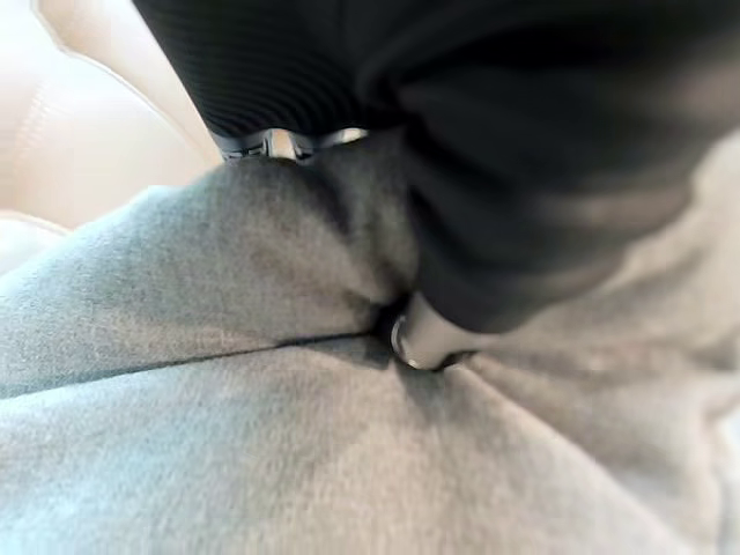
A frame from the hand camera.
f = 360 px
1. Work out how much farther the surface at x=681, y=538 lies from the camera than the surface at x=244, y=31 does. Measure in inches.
Just about 1.2 inches.
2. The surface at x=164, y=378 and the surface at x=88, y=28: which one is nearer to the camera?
The surface at x=164, y=378 is the nearer one.
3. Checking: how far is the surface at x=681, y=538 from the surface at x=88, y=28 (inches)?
About 21.1 inches, straight-line.
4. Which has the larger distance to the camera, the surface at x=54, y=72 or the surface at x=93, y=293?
The surface at x=54, y=72, it's more distant.
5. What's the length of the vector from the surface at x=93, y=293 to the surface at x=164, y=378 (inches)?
I get 0.9 inches.
